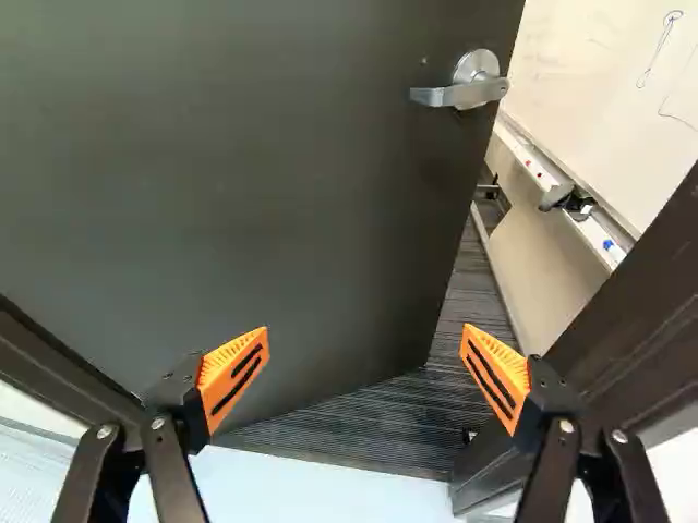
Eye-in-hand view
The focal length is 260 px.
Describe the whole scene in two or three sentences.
A dark door stands partly open, showing a strip of dark grey floor and a whiteboard with a tray of items beyond it. Two orange-tipped gripper fingers reach in from the bottom of the view, and the floor on the near side is pale.
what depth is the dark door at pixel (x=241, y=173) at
398mm
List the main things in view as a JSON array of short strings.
["door", "door handle", "door frame", "whiteboard", "whiteboard tray", "markers", "dark grey floor", "pale floor", "gripper fingers"]
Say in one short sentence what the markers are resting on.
The markers are resting on the tray beneath the whiteboard.
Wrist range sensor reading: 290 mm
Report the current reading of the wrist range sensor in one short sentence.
The wrist range sensor reads 290 mm.
